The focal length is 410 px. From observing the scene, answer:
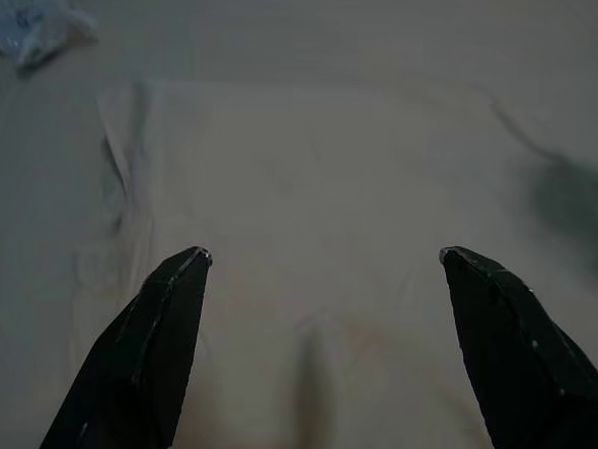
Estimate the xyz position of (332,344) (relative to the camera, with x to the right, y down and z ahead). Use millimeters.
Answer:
(22, 77, 268)

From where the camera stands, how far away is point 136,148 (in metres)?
0.418

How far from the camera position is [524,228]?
36.1 centimetres

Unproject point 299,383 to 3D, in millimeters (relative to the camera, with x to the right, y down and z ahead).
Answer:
(0, 100, 260)

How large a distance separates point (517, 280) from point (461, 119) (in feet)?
1.268

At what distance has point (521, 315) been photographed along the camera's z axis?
0.252 feet

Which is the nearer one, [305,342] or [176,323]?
[176,323]

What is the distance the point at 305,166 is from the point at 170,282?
11.35 inches

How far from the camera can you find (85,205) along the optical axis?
1.250ft

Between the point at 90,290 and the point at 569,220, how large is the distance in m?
0.415

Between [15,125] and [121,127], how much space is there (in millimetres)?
134

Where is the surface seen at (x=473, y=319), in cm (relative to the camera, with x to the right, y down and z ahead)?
(3.9, 2.1, 9.3)

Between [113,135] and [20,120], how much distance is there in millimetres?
132

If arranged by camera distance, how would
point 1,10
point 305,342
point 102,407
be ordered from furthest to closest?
point 1,10 > point 305,342 > point 102,407

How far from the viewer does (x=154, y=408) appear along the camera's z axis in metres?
0.072

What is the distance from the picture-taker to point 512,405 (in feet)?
0.249

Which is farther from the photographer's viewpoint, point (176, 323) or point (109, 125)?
point (109, 125)

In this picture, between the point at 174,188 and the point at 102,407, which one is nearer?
the point at 102,407

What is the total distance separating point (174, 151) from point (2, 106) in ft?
0.893

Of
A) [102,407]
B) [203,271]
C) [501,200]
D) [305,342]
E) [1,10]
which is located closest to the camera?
[102,407]

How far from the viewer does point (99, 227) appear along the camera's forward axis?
1.188ft

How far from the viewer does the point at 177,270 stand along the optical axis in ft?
0.299

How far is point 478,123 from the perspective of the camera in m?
0.432
